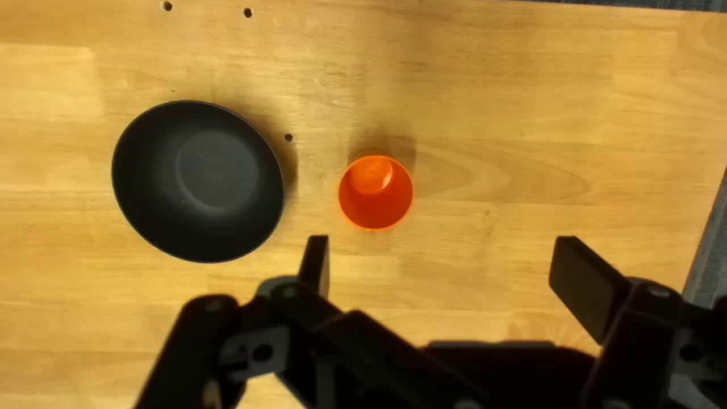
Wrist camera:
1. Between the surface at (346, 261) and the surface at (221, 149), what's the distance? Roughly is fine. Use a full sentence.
distance from the surface at (346, 261) to the surface at (221, 149) is roughly 8 inches
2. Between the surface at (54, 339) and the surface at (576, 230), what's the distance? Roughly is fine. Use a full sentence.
distance from the surface at (54, 339) to the surface at (576, 230) is roughly 27 inches
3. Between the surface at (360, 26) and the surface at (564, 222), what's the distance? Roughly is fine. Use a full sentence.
distance from the surface at (360, 26) to the surface at (564, 222) is roughly 13 inches
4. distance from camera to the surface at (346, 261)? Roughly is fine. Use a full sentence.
The camera is separated from the surface at (346, 261) by 21 inches.
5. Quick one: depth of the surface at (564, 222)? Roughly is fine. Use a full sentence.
The surface at (564, 222) is at a depth of 20 inches.
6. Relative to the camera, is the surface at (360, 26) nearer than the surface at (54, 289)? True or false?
true
